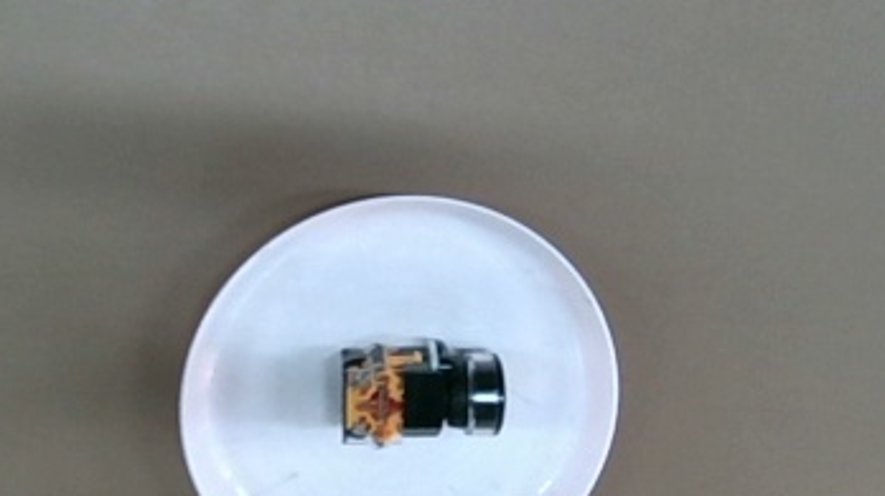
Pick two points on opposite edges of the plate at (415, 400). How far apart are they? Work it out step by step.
Physical size ≈ 18.4 cm
Edge pixels: (181, 400), (616, 400)
Size in pixels = 616 - 181 = 435 px
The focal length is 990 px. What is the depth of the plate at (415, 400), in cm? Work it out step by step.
Depth = focal length * physical size / size in pixels = 990 * 18.4 / 435 = 41.9 cm
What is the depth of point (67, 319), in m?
0.405
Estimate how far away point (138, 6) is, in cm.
37.1
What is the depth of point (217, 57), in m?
0.380
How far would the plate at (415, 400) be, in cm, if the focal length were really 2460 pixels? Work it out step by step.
Depth = focal length * physical size / size in pixels = 2460 * 18.4 / 435 = 104.1 cm
